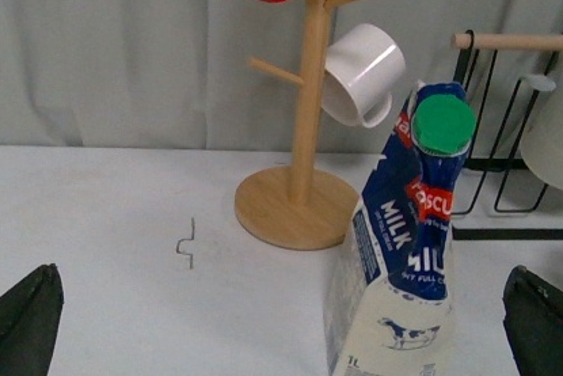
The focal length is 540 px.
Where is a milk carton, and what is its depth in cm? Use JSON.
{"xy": [388, 311], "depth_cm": 31.3}
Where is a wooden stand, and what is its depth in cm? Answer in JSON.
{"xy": [297, 208], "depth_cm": 52.4}
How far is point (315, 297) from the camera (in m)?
0.44
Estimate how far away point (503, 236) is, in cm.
50.4
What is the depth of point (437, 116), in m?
0.28
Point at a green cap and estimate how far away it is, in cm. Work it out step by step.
Location: (445, 121)
Edge pixels: (413, 124), (475, 124)
Span in pixels = 475 - 413 = 62 px
Physical span ≈ 3.0 cm
Depth = focal length × physical span / span in pixels = 540 × 3.0 / 62 = 26.1 cm
